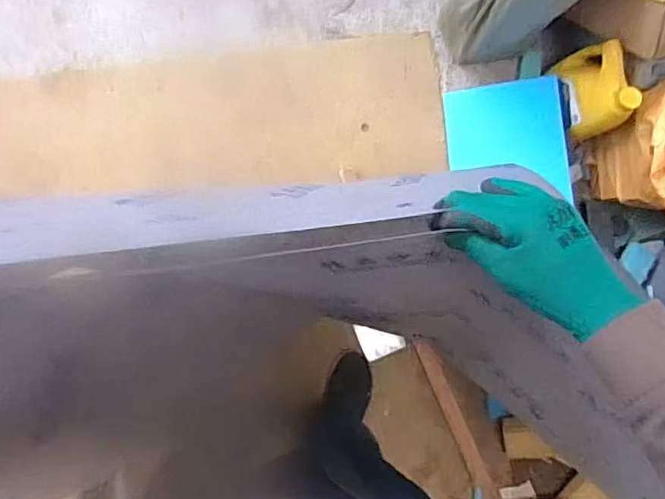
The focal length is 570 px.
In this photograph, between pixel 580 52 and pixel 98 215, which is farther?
pixel 580 52

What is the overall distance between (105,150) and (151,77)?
22.0 centimetres

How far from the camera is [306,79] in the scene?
1.503 m

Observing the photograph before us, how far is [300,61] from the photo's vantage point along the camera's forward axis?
1494 mm

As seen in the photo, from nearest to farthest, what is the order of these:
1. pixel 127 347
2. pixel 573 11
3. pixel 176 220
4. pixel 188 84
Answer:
pixel 176 220 → pixel 127 347 → pixel 573 11 → pixel 188 84

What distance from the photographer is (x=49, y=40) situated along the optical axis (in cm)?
140.6

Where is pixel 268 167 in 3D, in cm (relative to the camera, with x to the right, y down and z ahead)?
(-16.8, -22.1, 149.5)

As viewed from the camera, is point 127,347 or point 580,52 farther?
point 580,52

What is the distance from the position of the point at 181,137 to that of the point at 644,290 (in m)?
1.252

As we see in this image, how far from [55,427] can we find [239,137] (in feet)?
2.778

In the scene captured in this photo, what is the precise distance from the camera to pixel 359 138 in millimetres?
1496

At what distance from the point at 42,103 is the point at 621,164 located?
1.440 metres

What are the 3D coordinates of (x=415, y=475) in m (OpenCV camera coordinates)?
(0.200, 0.540, 1.454)

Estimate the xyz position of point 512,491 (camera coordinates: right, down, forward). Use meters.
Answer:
(0.428, 0.569, 1.430)

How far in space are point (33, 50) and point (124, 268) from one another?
85.9cm

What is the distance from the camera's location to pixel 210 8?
145.4 centimetres

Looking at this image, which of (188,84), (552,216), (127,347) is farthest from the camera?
(188,84)

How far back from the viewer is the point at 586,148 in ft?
4.869

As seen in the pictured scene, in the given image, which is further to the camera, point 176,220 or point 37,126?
point 37,126

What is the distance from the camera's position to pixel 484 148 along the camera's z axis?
57.56 inches

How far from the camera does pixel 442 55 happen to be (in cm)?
147.6

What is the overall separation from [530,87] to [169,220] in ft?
3.851

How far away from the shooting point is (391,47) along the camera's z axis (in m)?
1.489
